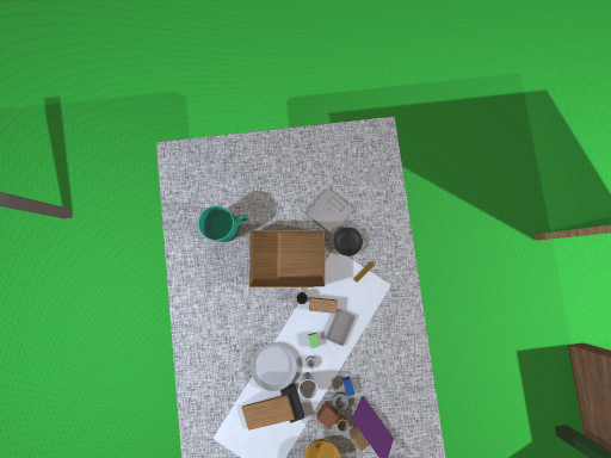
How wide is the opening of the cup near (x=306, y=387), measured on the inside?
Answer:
2.0 inches
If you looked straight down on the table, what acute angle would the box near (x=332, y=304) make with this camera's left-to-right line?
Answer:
6°
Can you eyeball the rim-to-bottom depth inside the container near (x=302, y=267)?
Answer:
3.3 inches
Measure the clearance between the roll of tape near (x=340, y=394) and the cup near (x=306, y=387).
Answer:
2.5 inches
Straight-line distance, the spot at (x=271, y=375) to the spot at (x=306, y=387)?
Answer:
4.4 inches
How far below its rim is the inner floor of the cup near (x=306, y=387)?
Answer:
2.8 inches
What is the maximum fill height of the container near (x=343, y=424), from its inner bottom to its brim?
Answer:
1.4 inches
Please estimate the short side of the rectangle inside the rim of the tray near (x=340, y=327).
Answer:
2.1 inches
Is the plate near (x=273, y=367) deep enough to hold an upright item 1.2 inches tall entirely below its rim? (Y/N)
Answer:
N
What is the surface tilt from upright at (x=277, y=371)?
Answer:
90°
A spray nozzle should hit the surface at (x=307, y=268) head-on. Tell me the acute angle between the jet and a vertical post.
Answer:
0°
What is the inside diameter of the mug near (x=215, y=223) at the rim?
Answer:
3.7 inches
